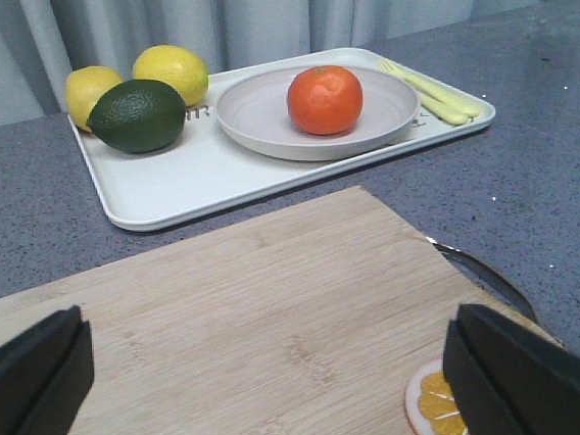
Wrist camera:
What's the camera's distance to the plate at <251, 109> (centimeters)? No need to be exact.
approx. 54 centimeters
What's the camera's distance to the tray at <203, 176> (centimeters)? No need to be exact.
approx. 43 centimeters
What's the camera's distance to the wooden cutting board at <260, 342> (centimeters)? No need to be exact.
approx. 27 centimeters
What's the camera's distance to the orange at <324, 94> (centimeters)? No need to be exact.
approx. 44 centimeters
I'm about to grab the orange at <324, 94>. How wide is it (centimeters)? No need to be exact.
approx. 7 centimeters
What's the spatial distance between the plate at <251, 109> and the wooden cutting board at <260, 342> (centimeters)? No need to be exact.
approx. 33 centimeters
